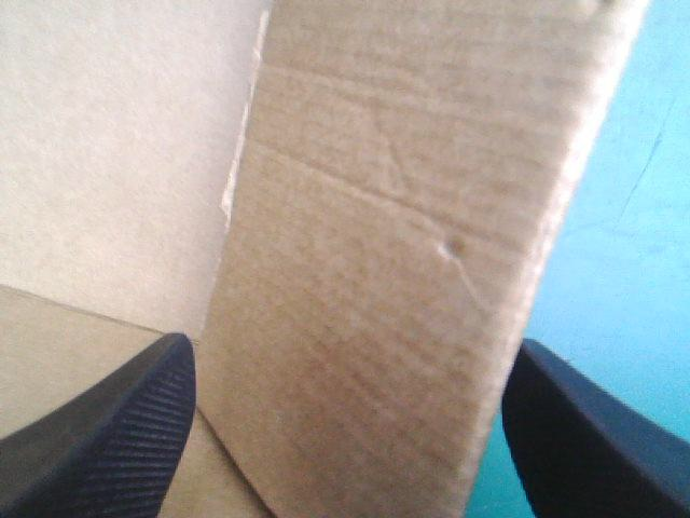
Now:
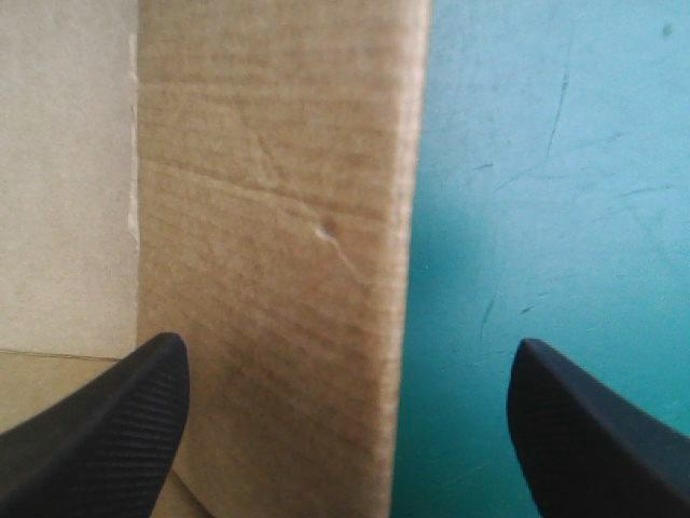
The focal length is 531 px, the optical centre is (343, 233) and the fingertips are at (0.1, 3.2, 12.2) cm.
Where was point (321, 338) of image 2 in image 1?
[423, 352]
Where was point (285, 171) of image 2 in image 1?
[415, 183]
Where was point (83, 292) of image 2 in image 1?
[149, 258]
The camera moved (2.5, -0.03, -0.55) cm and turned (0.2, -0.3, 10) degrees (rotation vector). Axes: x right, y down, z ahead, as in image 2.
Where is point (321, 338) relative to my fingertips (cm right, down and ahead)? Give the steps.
In image 1: (423, 352)
Lens distortion: small
With the camera's turn undone = (423, 352) rotated by (-0.2, 0.3, -10) degrees = (446, 338)
Shift in x = 446 - 321 = 125 px
Pixels from centre = 446 - 343 = 103 px
Depth = (focal length * move right - pixels from centre * move ahead) / shift = (531 * 2.5 - 103 * (-0.55)) / 125 = (1327.5 - (-56.65)) / 125 = 1384.15 / 125 = 11.1 cm
Right of the camera = (x - centre x) * depth / focal length = (321 - 343) * 11.1 / 531 = -0.5 cm
Down from the camera = (y - centre y) * depth / focal length = (338 - 233) * 11.1 / 531 = 2.2 cm
From the fingertips = (right, down, depth) - fingertips = (-0.5, 2.2, 11.1) - (0.1, 3.2, 12.2) = (-0.6, -1.0, -1.1) cm
Between the fingers? maybe
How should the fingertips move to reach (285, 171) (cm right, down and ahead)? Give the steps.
In image 1: (415, 183)
Lens distortion: small
With the camera's turn undone = (415, 183) rotated by (-0.2, 0.3, -10) degrees = (408, 173)
Shift in x = 408 - 285 = 123 px
Pixels from centre = 408 - 343 = 65 px
Depth = (focal length * move right - pixels from centre * move ahead) / shift = (531 * 2.5 - 65 * (-0.55)) / 123 = (1327.5 - (-35.75)) / 123 = 1363.25 / 123 = 11.1 cm
Right of the camera = (x - centre x) * depth / focal length = (285 - 343) * 11.1 / 531 = -1.2 cm
Down from the camera = (y - centre y) * depth / focal length = (171 - 233) * 11.1 / 531 = -1.3 cm
From the fingertips = (right, down, depth) - fingertips = (-1.2, -1.3, 11.1) - (0.1, 3.2, 12.2) = (-1.3, -4.5, -1.1) cm
Between the fingers? no
